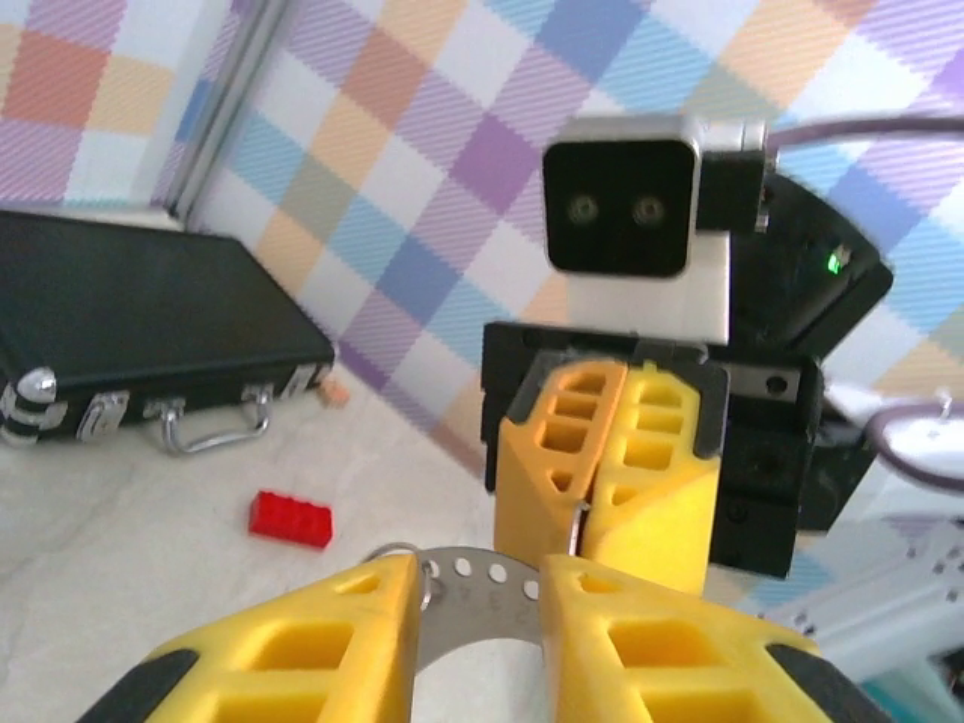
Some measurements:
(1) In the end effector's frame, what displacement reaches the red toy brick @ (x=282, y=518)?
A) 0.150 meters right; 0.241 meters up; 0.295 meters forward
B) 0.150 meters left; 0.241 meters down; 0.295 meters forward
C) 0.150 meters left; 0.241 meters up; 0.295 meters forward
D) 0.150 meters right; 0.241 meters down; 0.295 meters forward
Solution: B
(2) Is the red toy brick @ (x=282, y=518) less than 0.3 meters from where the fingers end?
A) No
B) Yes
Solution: A
